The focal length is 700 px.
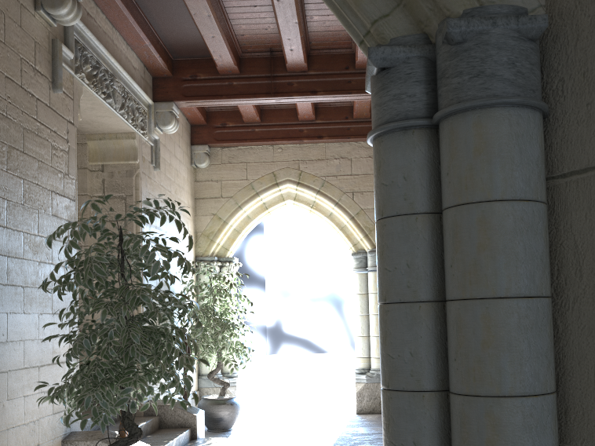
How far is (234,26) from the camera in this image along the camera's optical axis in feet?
18.4

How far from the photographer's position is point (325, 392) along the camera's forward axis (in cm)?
958

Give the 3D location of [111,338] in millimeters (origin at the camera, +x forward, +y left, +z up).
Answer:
(2976, 793, -493)

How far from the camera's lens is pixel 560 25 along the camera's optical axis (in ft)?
5.83

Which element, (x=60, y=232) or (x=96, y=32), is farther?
(x=96, y=32)

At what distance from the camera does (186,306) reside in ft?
10.8

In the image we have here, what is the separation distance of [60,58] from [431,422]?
321 cm

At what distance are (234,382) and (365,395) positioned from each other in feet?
4.68

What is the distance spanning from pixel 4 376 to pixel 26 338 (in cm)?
29

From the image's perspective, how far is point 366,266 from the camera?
7600 millimetres

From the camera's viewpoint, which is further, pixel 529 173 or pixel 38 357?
pixel 38 357

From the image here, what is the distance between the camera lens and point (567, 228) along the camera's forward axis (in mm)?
1713

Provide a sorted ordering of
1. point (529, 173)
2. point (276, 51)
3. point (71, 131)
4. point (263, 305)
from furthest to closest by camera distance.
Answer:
point (263, 305) → point (276, 51) → point (71, 131) → point (529, 173)

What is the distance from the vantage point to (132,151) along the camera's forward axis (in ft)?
18.5

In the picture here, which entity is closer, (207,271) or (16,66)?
(16,66)

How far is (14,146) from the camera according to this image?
3536 mm

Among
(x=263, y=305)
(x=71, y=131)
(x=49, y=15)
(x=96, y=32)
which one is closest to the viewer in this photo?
(x=49, y=15)

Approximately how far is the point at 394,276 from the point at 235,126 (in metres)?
5.99

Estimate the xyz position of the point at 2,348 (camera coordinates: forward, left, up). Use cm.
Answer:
(327, 138, -59)

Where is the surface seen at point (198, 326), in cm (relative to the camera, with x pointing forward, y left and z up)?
(315, 45, -47)

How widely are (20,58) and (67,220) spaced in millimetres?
940

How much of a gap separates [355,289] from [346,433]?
1.97 m

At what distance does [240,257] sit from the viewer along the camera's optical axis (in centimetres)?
947
